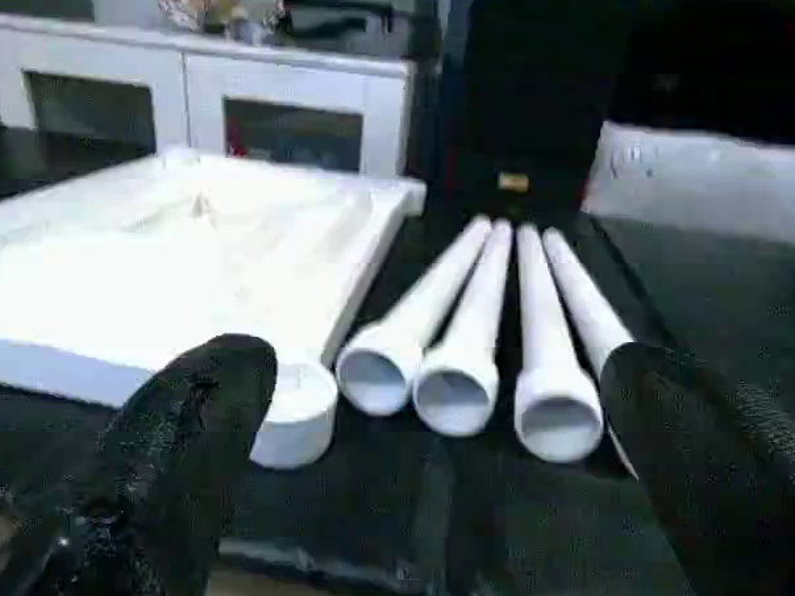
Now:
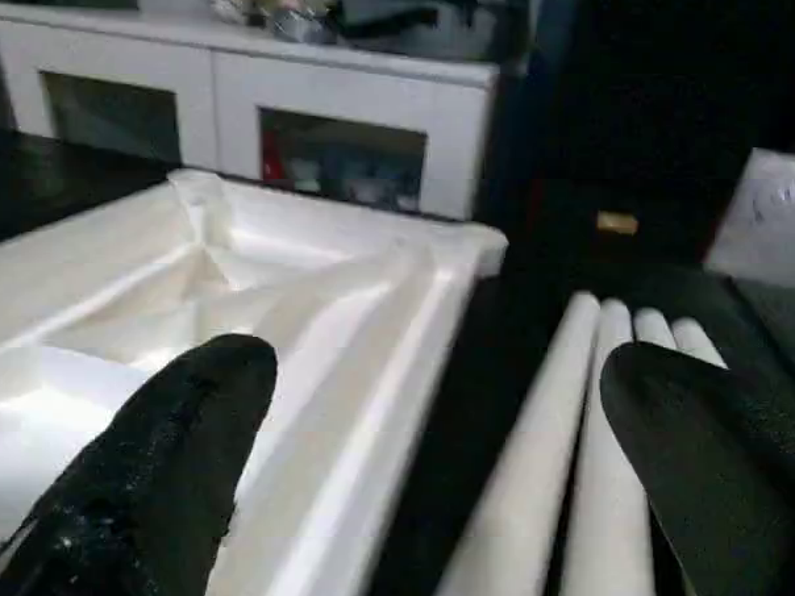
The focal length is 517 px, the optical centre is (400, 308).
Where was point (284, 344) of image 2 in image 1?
[272, 249]
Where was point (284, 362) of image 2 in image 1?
[274, 258]
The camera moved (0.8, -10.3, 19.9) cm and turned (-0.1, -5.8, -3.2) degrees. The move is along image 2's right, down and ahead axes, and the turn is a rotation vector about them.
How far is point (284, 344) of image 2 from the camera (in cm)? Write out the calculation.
Same point in image 1: (272, 249)
Lens distortion: small
With the camera's turn undone = (272, 249) rotated by (0.1, 5.8, 3.2) degrees = (330, 244)
Parallax in y = 244 − 344 = -100 px
Pixels from centre = 244 − 308 = -64 px
Depth = (focal length × move down − pixels from centre × move ahead) ÷ parallax = (517 × (-10.3) − (-64) × 19.9) ÷ (-100) = (-5325.1 − (-1273.6)) ÷ (-100) = -4051.5 ÷ (-100) = 40.5 cm
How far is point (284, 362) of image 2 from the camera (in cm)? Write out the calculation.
Same point in image 1: (274, 258)
Lens distortion: small
With the camera's turn undone = (274, 258) rotated by (0.1, 5.8, 3.2) degrees = (331, 253)
Parallax in y = 253 − 362 = -109 px
Pixels from centre = 253 − 308 = -55 px
Depth = (focal length × move down − pixels from centre × move ahead) ÷ parallax = (517 × (-10.3) − (-55) × 19.9) ÷ (-109) = (-5325.1 − (-1094.5)) ÷ (-109) = -4230.6 ÷ (-109) = 38.8 cm
